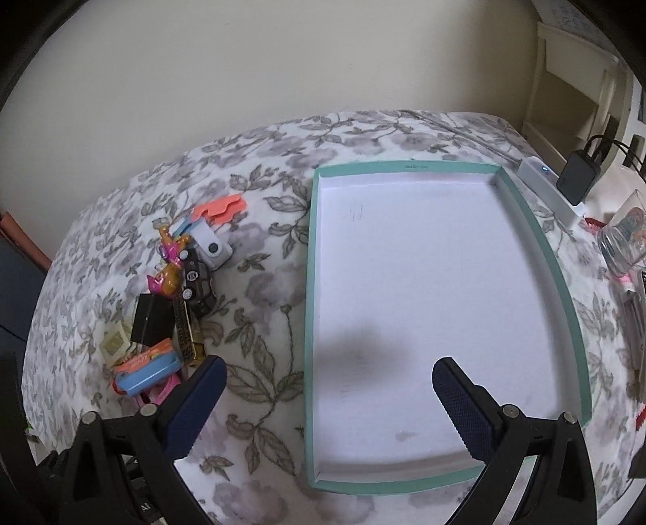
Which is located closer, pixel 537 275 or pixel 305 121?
pixel 537 275

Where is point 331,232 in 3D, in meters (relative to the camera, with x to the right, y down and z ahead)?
(0.004, -0.051, 0.241)

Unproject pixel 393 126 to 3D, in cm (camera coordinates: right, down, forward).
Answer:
(10.6, -25.6, 33.4)

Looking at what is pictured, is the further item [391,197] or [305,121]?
[305,121]

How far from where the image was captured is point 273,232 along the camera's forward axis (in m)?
0.257

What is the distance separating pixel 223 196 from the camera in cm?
30.8

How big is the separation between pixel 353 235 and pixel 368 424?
0.166 m

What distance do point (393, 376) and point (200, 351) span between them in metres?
0.163

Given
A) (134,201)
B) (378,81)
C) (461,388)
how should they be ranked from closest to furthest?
(461,388) → (378,81) → (134,201)

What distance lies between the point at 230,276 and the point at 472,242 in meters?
0.243

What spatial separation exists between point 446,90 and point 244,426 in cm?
59.5

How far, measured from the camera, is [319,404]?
16.7 centimetres

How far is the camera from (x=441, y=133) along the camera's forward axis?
0.313 metres

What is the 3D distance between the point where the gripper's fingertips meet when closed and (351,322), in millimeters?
68

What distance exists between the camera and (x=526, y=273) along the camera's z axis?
0.606 feet

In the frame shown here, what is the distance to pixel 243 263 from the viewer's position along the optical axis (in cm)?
24.4

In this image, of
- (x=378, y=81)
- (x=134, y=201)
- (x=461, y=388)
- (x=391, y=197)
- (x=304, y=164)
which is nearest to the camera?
(x=461, y=388)

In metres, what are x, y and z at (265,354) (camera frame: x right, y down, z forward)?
(-0.051, 0.058, 0.195)

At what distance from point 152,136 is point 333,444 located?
662 millimetres

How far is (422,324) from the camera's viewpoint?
7.22 inches

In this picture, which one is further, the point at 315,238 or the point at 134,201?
the point at 134,201

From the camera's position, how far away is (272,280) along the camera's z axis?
0.747 ft

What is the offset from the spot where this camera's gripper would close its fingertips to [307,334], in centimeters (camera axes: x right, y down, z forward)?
(-1.5, -0.2, 3.9)

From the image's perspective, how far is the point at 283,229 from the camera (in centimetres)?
25.7

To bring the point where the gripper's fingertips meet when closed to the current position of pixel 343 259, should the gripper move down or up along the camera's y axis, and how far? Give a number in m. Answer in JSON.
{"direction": "up", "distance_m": 0.059}

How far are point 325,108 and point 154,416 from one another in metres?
0.497

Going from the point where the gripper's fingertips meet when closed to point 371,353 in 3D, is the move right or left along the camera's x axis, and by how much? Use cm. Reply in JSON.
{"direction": "right", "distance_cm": 3.2}
